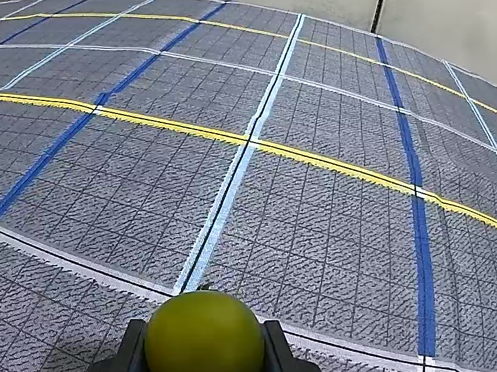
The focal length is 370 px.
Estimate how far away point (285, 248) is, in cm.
15.8
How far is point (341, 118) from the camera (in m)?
0.233
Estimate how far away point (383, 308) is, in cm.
13.9
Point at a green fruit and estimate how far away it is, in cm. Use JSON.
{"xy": [203, 336], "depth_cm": 9.8}
